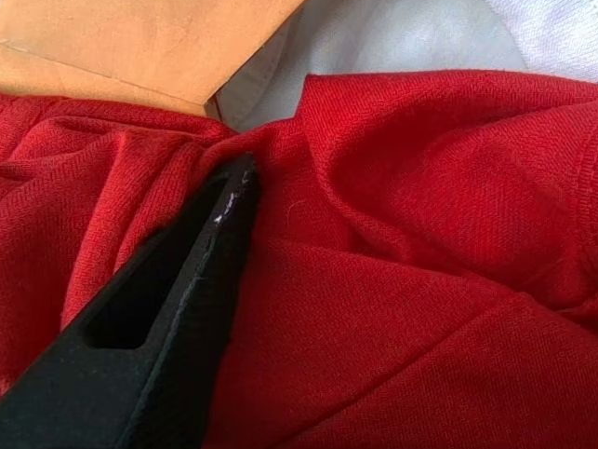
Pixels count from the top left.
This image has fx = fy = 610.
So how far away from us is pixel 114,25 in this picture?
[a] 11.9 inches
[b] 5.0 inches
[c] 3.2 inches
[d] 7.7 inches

[b]

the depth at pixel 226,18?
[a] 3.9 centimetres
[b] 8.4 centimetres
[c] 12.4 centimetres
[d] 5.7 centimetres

[c]

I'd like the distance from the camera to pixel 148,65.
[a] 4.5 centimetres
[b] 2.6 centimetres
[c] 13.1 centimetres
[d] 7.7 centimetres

[c]

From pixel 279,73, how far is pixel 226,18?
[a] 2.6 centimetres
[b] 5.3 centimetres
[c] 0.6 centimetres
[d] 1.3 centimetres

[a]

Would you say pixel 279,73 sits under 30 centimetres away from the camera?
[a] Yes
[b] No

[a]

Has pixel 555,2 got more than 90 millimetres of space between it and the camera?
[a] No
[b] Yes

[b]

